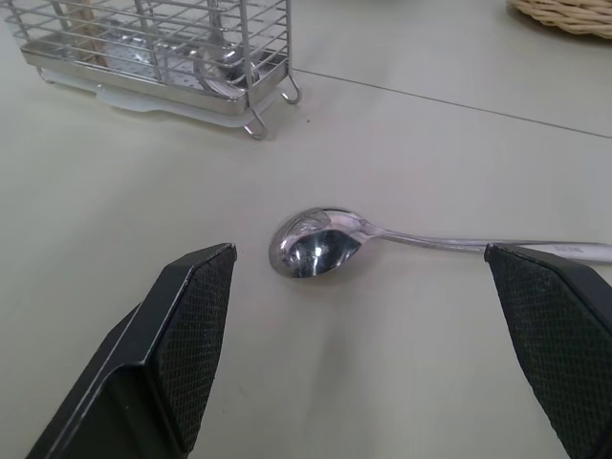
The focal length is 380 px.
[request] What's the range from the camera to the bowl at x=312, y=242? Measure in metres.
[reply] About 0.174 metres.
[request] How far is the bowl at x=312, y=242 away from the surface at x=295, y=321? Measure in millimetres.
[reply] 39 millimetres or so.
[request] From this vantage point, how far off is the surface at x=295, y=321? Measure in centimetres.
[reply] Somewhere near 15.3 centimetres.
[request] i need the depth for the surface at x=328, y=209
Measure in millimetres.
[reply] The depth is 191 millimetres.
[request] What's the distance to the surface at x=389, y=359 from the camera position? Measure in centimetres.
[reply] It's roughly 14.4 centimetres from the lens.
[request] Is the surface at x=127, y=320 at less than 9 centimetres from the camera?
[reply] yes
